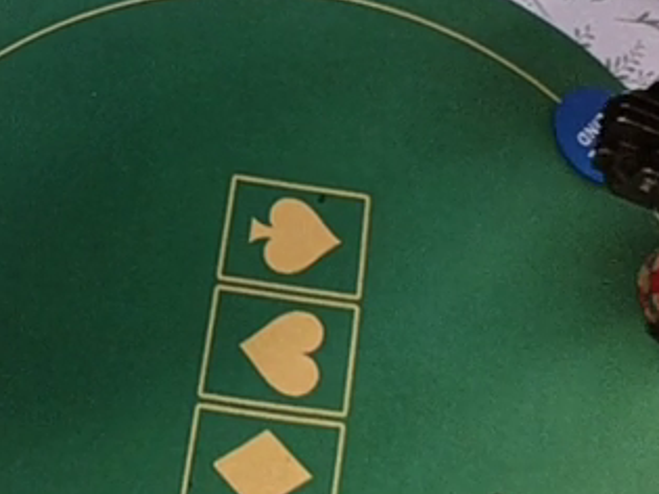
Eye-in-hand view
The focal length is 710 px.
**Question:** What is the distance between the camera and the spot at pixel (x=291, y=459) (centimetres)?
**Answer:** Roughly 25.4 centimetres from the viewpoint.

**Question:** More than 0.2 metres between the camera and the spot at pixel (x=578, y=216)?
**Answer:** yes

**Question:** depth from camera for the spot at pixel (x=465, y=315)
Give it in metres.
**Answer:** 0.280 metres or so.

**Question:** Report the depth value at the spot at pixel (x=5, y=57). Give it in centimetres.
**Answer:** 27.9 centimetres or so.

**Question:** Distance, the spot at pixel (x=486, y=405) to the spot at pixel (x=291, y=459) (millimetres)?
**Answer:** Roughly 78 millimetres in a straight line.

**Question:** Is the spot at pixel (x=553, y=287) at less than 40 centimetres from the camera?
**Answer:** yes

